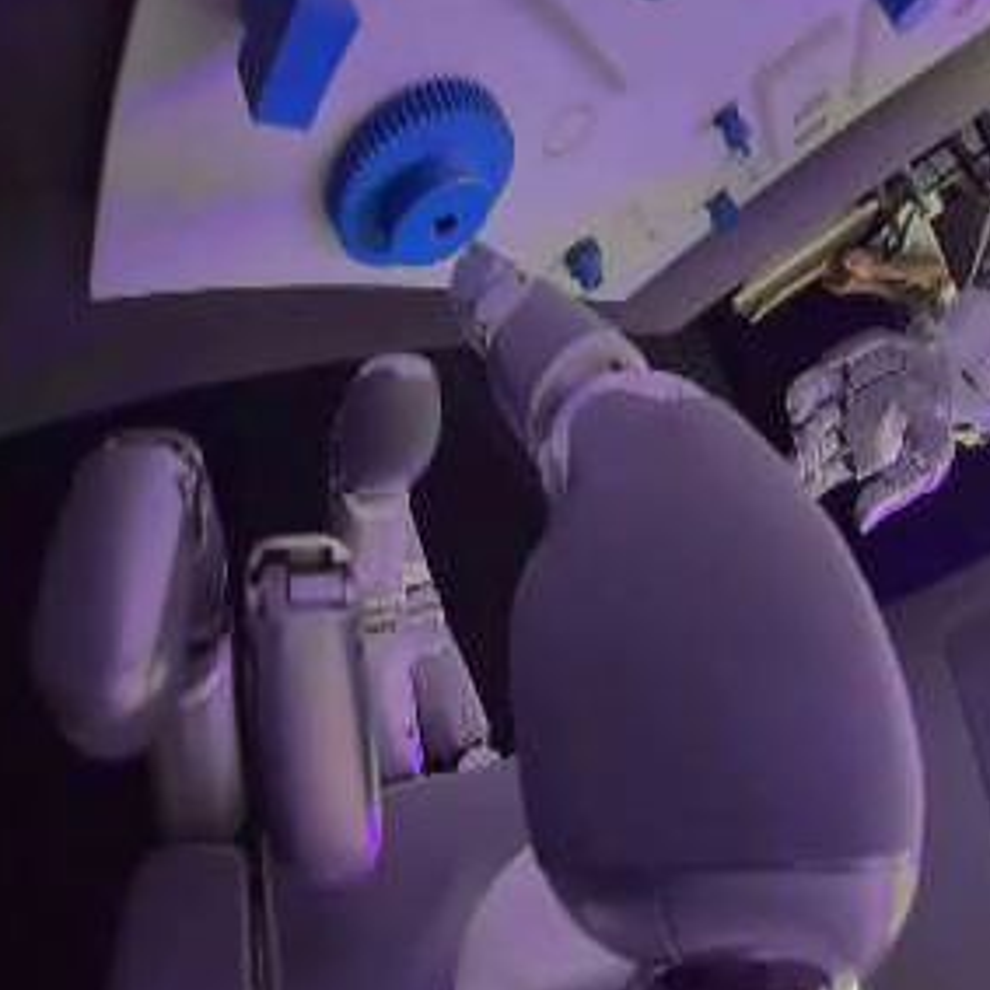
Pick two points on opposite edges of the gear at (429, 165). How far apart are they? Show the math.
Physical size: about 5.7 cm
Opposite edges: (345, 250), (493, 102)
Apparent size = sqrt((493 - 345)^2 + (250 - 102)^2) = 209 px
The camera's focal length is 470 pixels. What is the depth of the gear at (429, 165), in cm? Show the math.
Distance = focal length * physical size / apparent size = 470 * 5.7 / 209 = 12.8 cm
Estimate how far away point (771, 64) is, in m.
0.165
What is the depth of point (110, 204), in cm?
8.8
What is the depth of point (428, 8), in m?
0.091
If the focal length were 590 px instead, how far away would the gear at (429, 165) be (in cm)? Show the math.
Distance = focal length * physical size / apparent size = 590 * 5.7 / 209 = 16.1 cm
